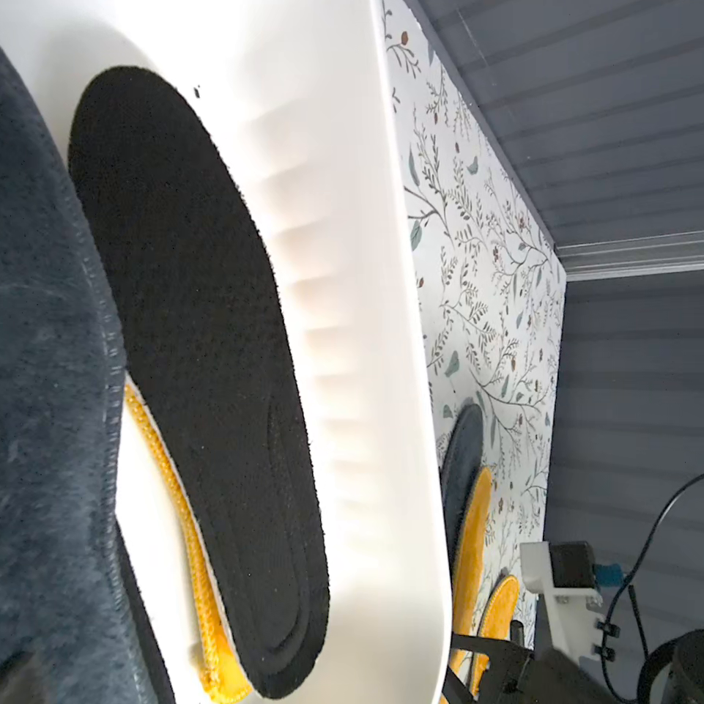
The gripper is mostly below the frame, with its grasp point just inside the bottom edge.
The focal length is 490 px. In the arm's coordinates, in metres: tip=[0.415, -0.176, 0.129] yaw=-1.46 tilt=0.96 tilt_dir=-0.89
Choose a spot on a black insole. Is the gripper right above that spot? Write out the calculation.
Black insole: pixel (179, 242)
Where the gripper would land: (92, 584)
Offset right in the picture ≈ 0.037 m
Offset up in the picture ≈ 0.100 m
Picture right, in the arm's axes = (cos(yaw), sin(yaw)) = (cos(-1.46), sin(-1.46)) = (0.111, -0.994)
Picture up, in the arm's axes = (-sin(yaw), cos(yaw)) = (0.994, 0.111)
Move = offset right × picture right + offset up × picture up = 0.037 × (0.111, -0.994) + 0.100 × (0.994, 0.111) = (0.104, -0.026) m
Target = tip + move = (0.415, -0.176) + (0.104, -0.026) = (0.519, -0.202) m
Distance to move = √(0.104² + (-0.026)²) = 0.107 m
Lined up (within 0.02 m)? 0.107 ≥ 0.02, so no
